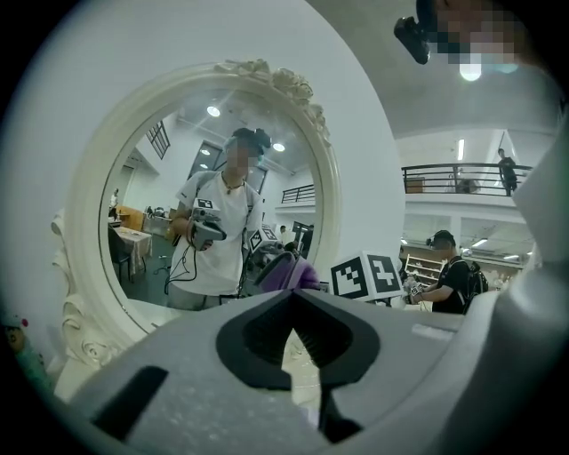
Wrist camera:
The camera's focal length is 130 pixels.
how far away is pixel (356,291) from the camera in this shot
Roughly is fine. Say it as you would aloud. Fourteen centimetres.
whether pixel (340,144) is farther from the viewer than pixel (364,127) Nope.
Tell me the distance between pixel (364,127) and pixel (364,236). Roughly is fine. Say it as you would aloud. Forty-nine centimetres.
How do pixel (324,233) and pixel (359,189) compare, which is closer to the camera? Pixel (324,233).
